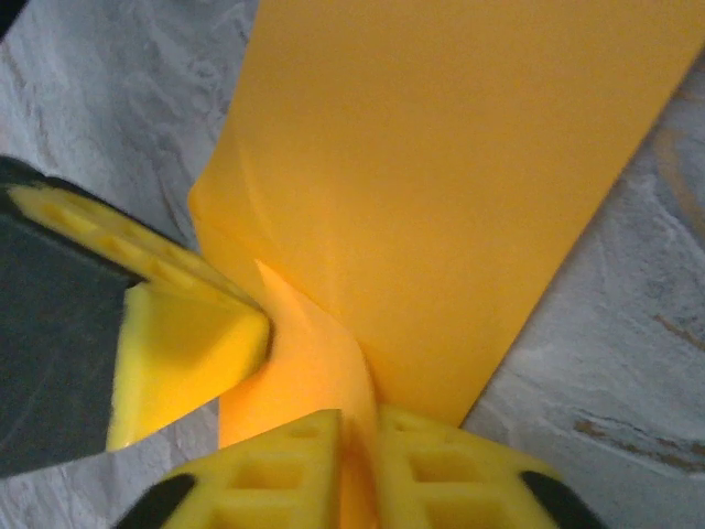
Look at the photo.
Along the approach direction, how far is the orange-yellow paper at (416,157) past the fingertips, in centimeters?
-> 2.3 cm
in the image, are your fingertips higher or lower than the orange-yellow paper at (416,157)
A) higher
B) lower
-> B
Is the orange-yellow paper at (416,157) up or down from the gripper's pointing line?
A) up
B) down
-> A
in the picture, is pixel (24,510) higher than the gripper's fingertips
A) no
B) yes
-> A
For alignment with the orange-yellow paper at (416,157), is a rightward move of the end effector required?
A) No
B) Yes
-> B
